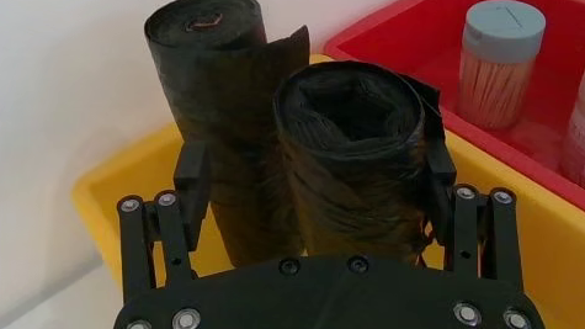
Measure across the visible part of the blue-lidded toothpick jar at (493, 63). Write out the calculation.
Physical size ≈ 4.6 cm
Edges: (461, 58), (533, 69)
Apparent size = sqrt((533 - 461)^2 + (69 - 58)^2) = 73 px
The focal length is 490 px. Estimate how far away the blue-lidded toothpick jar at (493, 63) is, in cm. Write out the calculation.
Depth = focal length * physical size / apparent size = 490 * 4.6 / 73 = 30.9 cm
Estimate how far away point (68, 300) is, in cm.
28.5
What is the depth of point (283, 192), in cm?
22.6
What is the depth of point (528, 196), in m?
0.224
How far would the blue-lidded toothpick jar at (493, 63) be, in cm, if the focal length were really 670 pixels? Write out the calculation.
Depth = focal length * physical size / apparent size = 670 * 4.6 / 73 = 42.2 cm
